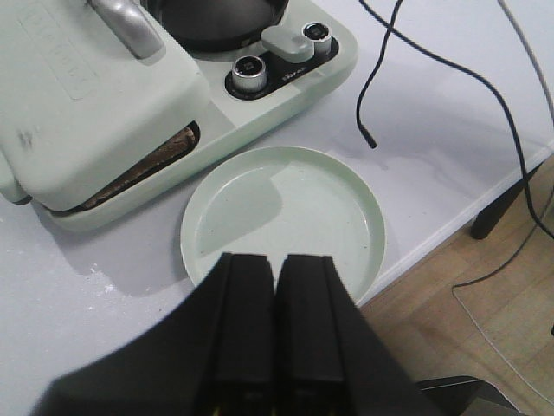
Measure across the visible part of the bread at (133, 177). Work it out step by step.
Physical span ~ 11.1 cm
Endpoints: (93, 207), (198, 131)
Span in pixels = sqrt((198 - 93)**2 + (207 - 131)**2) = 130 px
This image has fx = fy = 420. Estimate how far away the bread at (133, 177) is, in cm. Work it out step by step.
Depth = focal length * physical span / span in pixels = 420 * 11.1 / 130 = 35.9 cm
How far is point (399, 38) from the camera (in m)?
0.54
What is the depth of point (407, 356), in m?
1.09
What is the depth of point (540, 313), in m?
1.15
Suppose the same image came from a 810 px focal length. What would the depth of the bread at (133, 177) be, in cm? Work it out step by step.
Depth = focal length * physical span / span in pixels = 810 * 11.1 / 130 = 69.2 cm
